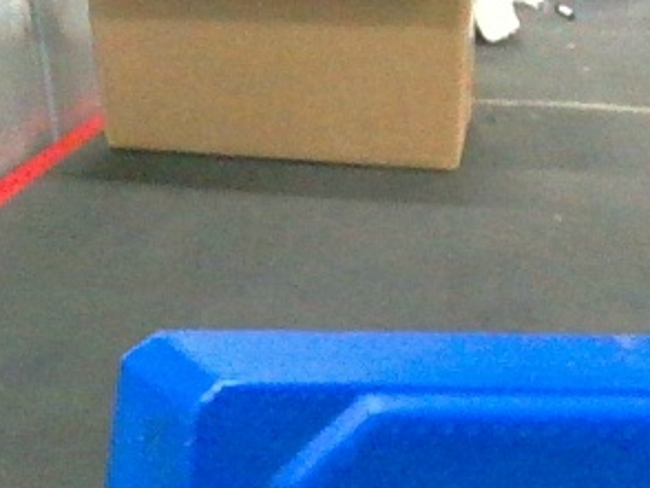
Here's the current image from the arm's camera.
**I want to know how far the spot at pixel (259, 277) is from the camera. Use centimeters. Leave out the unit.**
84.5

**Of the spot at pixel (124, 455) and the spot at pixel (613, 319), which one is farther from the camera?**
spot at pixel (613, 319)

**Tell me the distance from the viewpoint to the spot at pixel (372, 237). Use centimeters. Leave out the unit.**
93.2

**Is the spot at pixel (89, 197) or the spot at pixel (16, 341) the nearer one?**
spot at pixel (16, 341)

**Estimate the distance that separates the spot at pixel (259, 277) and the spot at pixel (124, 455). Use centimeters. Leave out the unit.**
77.8

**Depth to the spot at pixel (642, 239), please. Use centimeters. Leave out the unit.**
93.7

